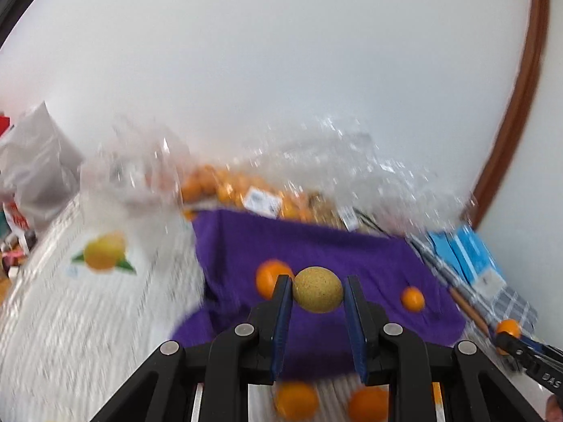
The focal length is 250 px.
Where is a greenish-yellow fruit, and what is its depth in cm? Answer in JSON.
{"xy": [317, 291], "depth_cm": 11.3}
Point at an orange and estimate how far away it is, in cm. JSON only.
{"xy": [295, 399], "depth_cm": 15.1}
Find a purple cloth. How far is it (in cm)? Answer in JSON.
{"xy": [232, 242], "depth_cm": 30.2}
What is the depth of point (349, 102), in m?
0.455
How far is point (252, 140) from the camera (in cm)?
43.3
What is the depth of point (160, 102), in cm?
35.2
